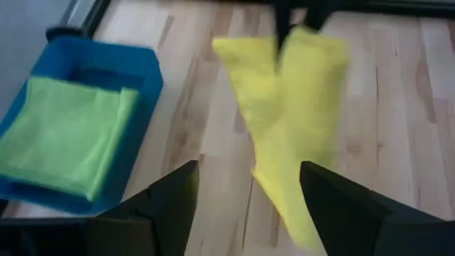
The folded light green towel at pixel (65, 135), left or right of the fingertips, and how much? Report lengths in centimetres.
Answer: Left 25 centimeters.
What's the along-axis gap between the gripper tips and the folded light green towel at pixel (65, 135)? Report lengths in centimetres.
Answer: 21 centimeters.
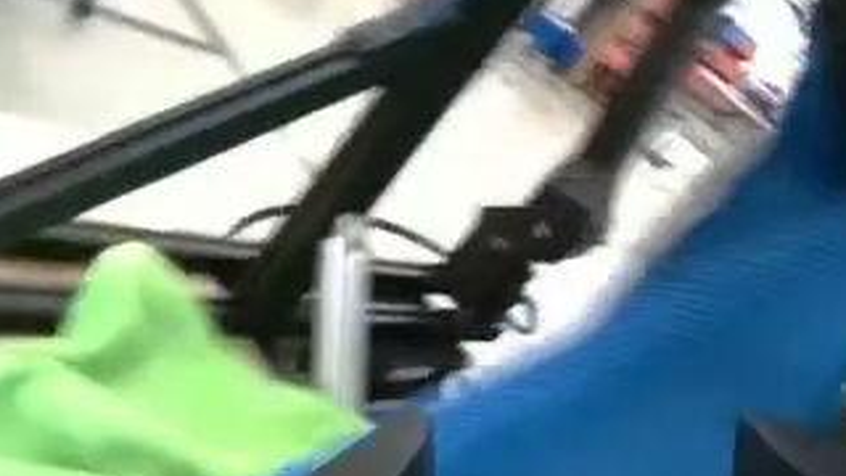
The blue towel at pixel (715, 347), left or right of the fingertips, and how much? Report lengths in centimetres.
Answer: Right 3 centimeters.
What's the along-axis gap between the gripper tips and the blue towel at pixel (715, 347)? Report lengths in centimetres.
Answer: 5 centimeters.
